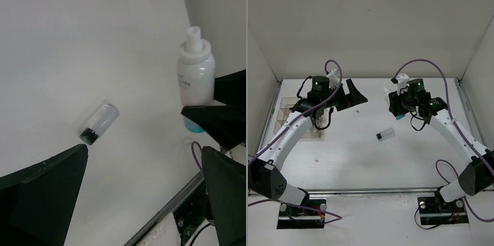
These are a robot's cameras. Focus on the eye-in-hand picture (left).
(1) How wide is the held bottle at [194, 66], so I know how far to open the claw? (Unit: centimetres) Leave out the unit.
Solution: 4.1
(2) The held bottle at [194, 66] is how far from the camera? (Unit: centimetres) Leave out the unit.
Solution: 21.1
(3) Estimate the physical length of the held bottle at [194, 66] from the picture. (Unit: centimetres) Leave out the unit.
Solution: 9.1
